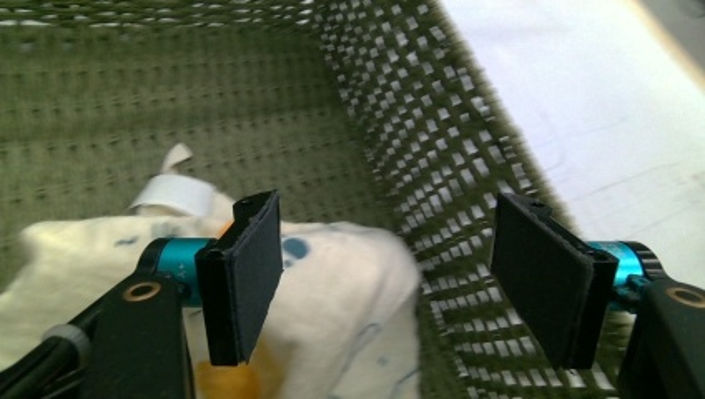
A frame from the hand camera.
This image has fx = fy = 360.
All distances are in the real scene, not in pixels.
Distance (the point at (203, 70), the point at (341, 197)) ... 13.4 centimeters
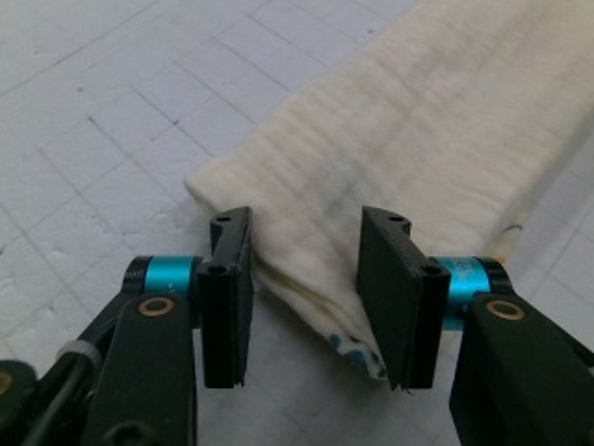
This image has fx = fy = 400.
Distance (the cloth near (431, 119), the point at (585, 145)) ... 5.9 centimeters
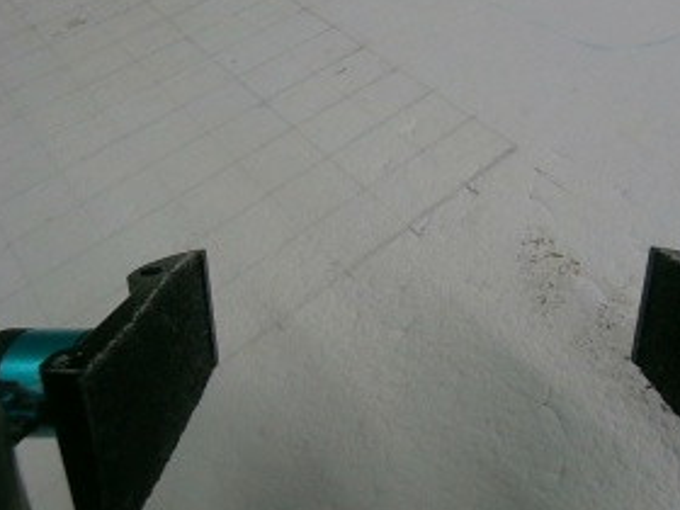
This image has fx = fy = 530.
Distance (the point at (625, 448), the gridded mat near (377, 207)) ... 9.3 centimeters
